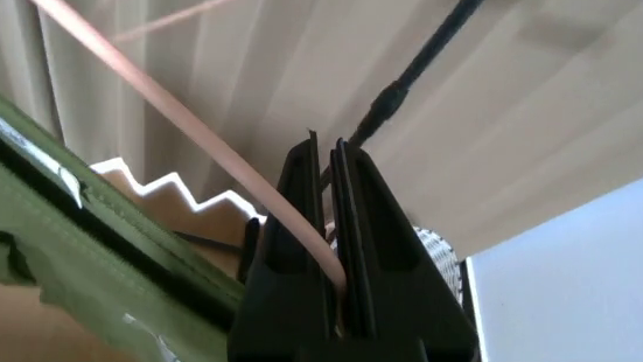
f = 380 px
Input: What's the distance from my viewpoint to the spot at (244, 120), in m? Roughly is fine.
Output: 1.00
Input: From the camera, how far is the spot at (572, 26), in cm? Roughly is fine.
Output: 57
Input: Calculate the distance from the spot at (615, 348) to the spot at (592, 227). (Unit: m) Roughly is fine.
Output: 0.28
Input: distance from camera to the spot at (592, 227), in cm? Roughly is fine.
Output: 97
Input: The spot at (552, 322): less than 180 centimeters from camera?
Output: yes
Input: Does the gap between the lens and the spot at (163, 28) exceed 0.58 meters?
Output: yes
